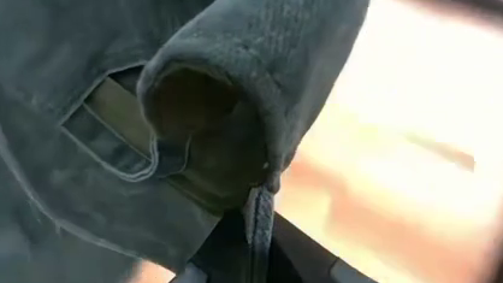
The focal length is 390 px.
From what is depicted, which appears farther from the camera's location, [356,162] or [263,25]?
[356,162]

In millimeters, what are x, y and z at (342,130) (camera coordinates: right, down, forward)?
(93, -11, 413)

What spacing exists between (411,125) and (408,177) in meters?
0.06

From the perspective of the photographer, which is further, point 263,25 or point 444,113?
point 444,113

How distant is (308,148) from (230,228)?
326 mm

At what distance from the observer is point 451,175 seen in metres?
0.39

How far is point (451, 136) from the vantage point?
1.338ft

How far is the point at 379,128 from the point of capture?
41.3cm

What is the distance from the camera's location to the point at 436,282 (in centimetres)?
36.5

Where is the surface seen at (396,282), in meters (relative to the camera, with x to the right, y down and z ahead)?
(0.136, 0.133, 0.369)

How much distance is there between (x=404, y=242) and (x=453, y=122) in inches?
5.27

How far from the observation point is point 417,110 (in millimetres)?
418

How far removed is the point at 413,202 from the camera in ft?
1.27

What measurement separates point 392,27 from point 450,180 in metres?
0.17

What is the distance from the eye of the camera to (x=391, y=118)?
0.42m

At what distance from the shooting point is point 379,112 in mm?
418

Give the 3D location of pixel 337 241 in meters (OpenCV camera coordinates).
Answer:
(0.083, 0.098, 0.383)

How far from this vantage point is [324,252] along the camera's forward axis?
0.08m

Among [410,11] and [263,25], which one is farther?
[410,11]

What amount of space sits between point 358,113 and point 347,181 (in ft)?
0.24

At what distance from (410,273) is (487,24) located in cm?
27.3
